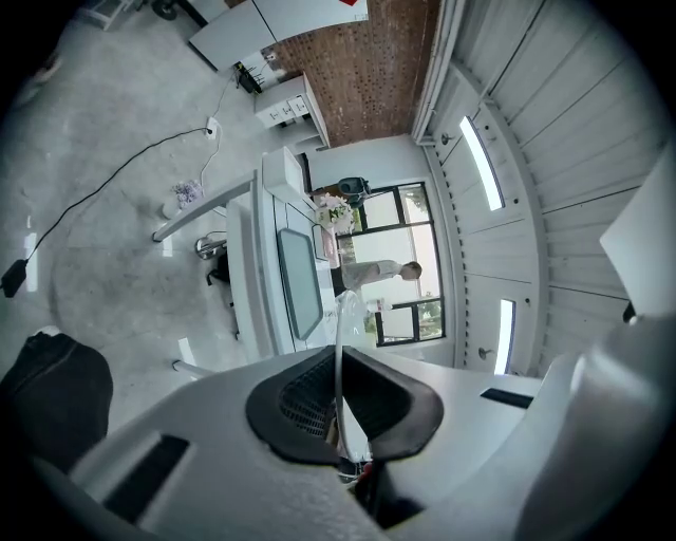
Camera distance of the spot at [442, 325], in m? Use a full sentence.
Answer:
From where the picture was taken, the spot at [442, 325] is about 3.197 metres away.
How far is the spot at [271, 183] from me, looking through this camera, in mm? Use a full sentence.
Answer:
Measured from the camera, the spot at [271, 183] is 381 millimetres away.
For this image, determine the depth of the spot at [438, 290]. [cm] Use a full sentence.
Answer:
The spot at [438, 290] appears at a camera distance of 323.0 centimetres.
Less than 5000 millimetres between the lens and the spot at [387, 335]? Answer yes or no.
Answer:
yes
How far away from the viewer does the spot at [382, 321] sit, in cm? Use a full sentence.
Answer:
The estimated depth of the spot at [382, 321] from the camera is 345.1 centimetres.
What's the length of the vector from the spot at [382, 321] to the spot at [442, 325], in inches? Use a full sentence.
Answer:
The straight-line distance between the spot at [382, 321] and the spot at [442, 325] is 56.0 inches.
